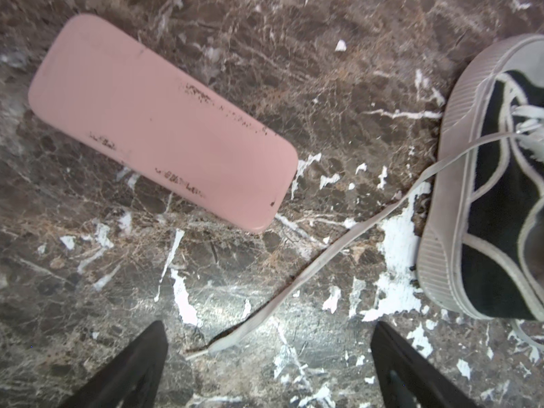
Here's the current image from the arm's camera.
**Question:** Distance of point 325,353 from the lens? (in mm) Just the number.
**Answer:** 216

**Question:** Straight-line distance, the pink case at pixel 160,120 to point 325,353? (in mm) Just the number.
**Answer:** 229

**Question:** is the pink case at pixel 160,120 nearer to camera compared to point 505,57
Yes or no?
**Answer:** yes

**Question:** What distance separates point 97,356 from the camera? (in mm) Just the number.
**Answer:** 169

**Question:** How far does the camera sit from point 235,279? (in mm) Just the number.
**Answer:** 191

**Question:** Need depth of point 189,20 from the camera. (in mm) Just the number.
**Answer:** 173

